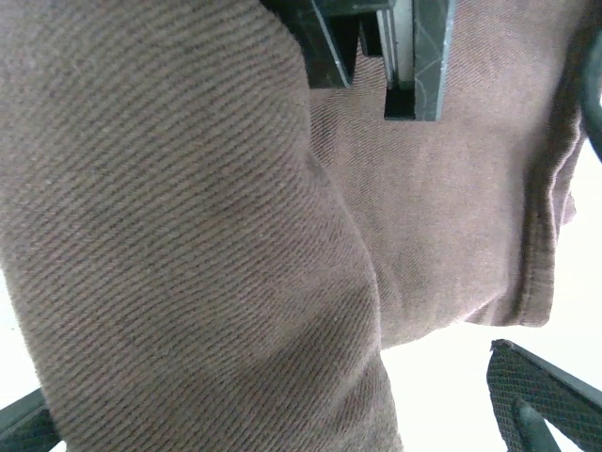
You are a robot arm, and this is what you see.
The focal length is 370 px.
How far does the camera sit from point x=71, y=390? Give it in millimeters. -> 66
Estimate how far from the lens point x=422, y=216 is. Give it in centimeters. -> 19.7
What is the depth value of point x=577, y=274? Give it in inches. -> 16.1
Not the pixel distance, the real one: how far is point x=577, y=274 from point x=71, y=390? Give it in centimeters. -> 48.8
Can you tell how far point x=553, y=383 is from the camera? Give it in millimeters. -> 70
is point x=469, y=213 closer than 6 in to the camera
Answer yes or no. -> No
